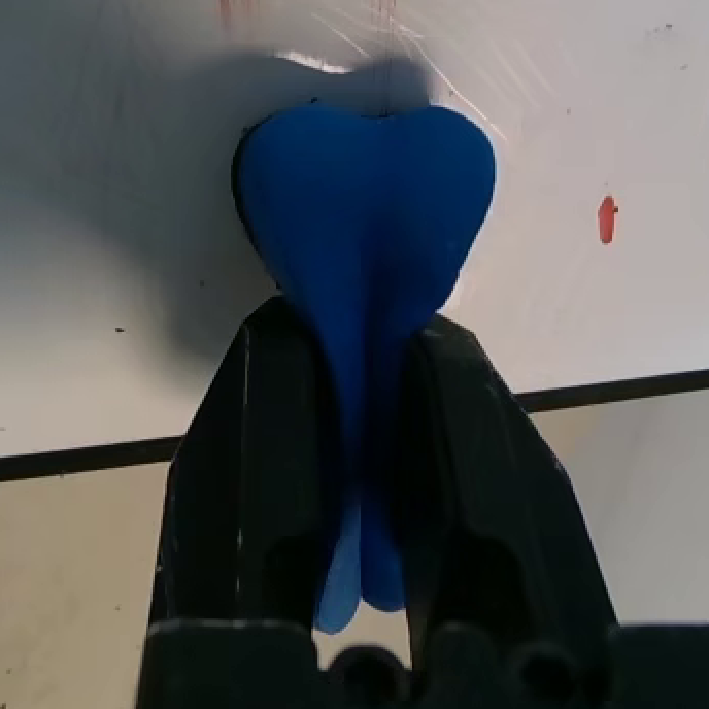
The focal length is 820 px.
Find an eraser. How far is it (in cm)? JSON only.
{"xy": [369, 219], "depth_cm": 10.9}
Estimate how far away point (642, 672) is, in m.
0.062
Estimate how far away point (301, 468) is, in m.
0.086
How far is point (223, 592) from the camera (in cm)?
7.4
